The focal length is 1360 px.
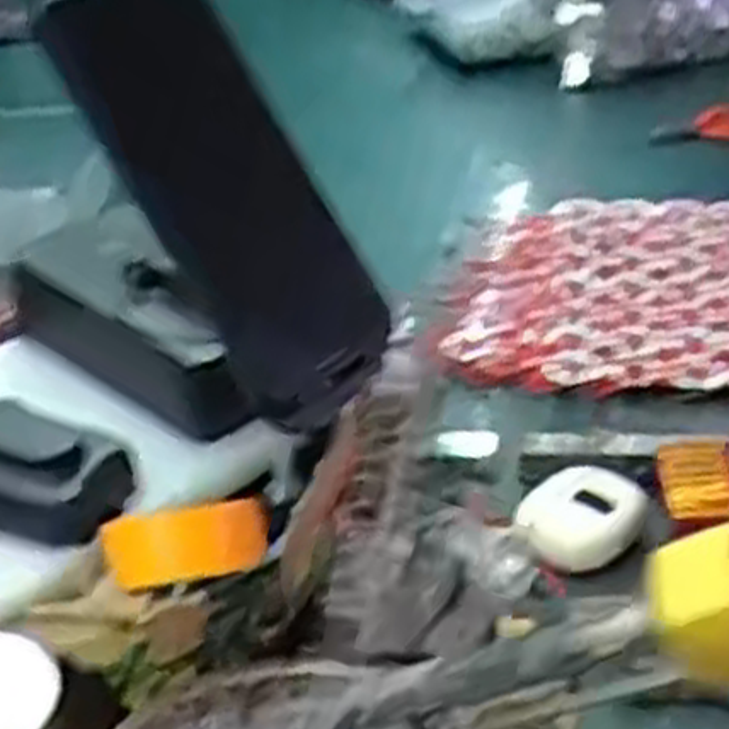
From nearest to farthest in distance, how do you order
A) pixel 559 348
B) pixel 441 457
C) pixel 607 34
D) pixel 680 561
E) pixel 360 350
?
1. pixel 680 561
2. pixel 360 350
3. pixel 441 457
4. pixel 559 348
5. pixel 607 34

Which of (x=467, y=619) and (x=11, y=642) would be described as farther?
(x=467, y=619)

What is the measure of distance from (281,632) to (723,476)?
206 mm

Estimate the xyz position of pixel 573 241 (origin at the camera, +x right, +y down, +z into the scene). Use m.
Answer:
(0.127, -0.075, 0.825)

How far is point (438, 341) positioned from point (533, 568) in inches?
8.81

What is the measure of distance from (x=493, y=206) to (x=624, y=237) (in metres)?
0.219

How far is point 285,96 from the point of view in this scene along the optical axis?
162.4cm

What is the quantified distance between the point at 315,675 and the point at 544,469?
190 millimetres

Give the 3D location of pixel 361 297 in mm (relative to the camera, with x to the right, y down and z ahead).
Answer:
(-1, -26, 518)

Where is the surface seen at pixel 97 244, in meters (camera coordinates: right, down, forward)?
(-0.111, -0.050, 0.571)

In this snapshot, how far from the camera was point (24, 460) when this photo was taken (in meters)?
0.479

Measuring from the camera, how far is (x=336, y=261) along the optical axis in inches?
20.30

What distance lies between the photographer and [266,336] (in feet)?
1.622

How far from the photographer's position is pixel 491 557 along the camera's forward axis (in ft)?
1.778

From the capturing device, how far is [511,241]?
2.834ft

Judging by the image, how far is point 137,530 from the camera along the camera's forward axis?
0.446 metres

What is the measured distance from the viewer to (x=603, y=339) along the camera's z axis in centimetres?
71.9

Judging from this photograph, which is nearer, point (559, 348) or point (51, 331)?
point (51, 331)

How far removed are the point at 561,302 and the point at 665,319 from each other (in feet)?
0.196

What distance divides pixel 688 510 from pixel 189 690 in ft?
0.750

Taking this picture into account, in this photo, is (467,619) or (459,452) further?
(459,452)

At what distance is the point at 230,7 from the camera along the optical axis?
179.4 centimetres

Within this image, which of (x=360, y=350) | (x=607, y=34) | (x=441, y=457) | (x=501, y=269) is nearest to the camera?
(x=360, y=350)
